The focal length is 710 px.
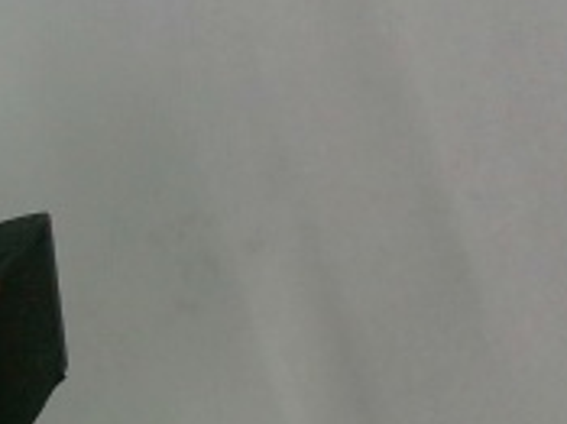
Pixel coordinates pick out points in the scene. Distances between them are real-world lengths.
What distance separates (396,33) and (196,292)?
0.280 feet

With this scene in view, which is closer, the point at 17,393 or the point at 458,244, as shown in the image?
the point at 17,393

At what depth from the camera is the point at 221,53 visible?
0.183 meters

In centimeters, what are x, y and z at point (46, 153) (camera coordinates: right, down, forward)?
(-6.2, -1.5, 18.7)

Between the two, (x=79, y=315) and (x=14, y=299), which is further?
(x=79, y=315)

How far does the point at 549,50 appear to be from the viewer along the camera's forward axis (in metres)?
0.178

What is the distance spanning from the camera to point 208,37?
0.599 feet

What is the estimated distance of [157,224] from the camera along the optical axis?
0.187m

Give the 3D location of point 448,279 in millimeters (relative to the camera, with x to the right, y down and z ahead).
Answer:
(44, 18, 184)

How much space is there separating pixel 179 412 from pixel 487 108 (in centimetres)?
11.4

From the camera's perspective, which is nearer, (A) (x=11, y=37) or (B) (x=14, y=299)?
(B) (x=14, y=299)

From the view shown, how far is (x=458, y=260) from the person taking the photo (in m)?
0.183

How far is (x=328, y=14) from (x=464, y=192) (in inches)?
2.28

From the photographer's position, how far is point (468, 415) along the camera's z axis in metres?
0.186

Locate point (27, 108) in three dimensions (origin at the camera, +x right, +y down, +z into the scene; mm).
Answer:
(-67, -27, 187)

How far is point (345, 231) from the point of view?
184 mm

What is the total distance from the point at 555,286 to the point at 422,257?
0.036m

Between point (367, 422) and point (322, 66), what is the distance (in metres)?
0.095

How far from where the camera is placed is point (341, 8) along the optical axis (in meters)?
0.180

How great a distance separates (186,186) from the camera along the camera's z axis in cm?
18.6

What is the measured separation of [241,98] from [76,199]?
0.167 feet
